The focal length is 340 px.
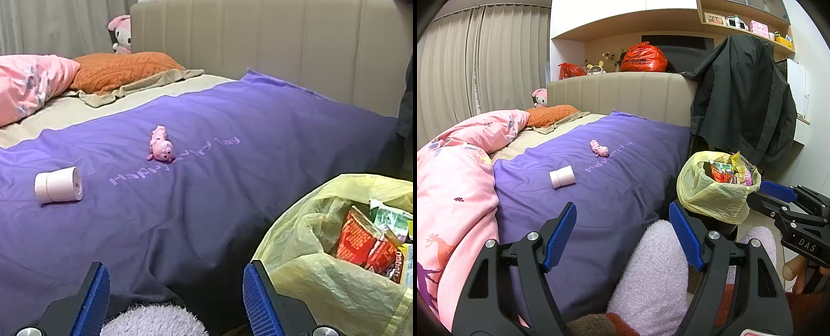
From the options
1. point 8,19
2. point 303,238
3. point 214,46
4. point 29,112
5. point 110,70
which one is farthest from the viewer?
point 8,19

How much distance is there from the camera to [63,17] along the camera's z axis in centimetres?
211.5

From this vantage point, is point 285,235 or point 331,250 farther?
point 285,235

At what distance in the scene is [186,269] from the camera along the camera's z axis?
0.365 metres

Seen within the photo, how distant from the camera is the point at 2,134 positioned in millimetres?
836

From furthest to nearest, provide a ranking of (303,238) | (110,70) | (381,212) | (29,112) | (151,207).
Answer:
(110,70) → (29,112) → (151,207) → (381,212) → (303,238)

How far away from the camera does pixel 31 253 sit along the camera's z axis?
379 mm

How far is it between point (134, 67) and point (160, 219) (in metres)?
0.856

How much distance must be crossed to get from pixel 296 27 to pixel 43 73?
84.1 centimetres

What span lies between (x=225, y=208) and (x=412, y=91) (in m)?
0.544

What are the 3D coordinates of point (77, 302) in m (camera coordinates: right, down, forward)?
(-0.038, 0.040, 0.091)

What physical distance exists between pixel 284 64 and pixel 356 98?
0.274m

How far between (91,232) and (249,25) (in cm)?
95.4

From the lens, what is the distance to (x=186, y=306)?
35.7cm

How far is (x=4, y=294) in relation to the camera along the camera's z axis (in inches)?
11.94

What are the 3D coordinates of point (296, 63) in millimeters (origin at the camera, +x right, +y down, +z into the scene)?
(284, -326, 1017)

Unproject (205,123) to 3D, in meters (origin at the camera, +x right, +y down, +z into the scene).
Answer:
(-0.001, -0.100, 0.774)

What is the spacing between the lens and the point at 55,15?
207.6cm

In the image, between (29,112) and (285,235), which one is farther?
(29,112)

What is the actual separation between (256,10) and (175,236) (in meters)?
0.940

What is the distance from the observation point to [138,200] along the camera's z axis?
486 mm

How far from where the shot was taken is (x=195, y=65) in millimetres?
1391

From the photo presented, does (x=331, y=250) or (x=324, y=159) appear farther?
(x=324, y=159)
